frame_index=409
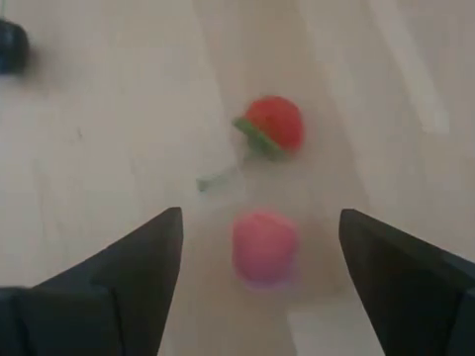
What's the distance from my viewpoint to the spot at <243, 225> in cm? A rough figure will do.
13
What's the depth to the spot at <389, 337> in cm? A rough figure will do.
8
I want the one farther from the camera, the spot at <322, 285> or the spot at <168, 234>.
spot at <322, 285>
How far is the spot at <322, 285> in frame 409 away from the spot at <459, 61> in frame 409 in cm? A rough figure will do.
12
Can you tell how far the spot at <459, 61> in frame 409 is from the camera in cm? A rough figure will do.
16
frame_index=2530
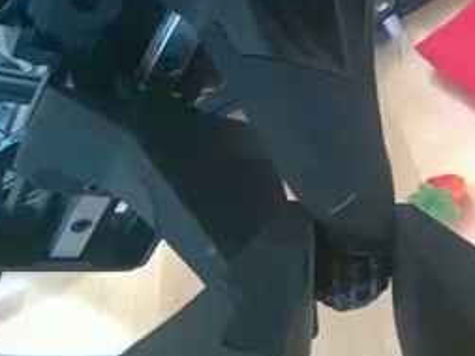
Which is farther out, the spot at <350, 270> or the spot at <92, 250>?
spot at <92, 250>
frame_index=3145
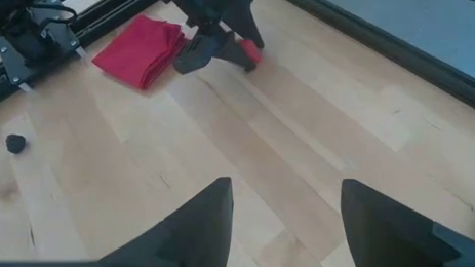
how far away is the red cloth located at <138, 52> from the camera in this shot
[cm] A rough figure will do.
52
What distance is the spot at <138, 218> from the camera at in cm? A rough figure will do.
39
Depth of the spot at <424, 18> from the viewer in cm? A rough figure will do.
161
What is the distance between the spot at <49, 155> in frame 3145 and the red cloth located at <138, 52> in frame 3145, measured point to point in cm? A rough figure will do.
20
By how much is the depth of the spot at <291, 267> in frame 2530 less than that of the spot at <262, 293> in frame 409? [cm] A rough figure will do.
6
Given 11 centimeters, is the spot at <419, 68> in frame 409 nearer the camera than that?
no
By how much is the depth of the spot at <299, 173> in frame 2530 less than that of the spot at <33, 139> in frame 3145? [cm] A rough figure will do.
40
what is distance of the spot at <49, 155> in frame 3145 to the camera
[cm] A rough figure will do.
49
